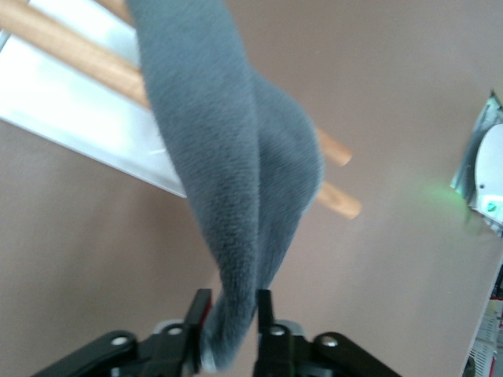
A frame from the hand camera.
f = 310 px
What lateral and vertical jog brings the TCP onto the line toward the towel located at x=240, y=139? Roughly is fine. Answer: Right 4 millimeters / up 88 millimeters.
